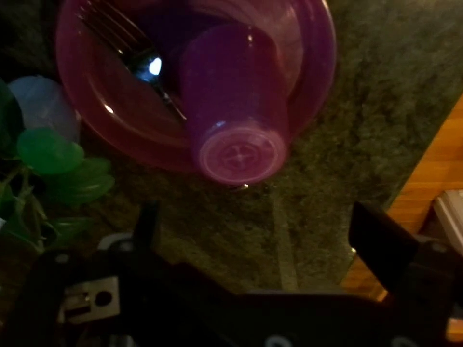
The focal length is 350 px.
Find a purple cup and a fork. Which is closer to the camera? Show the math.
Purple cup: pixel (236, 92), depth ≈ 19.4 cm
Fork: pixel (143, 60), depth ≈ 24.1 cm
Compare the depths: 19.4 < 24.1
Closer to the camera: purple cup
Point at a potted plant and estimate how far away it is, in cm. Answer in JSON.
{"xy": [49, 149], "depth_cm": 19.1}
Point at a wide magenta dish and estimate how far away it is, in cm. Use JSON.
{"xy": [136, 130], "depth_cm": 29.5}
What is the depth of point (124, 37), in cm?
23.1
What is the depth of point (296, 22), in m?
0.23
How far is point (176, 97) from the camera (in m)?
0.27
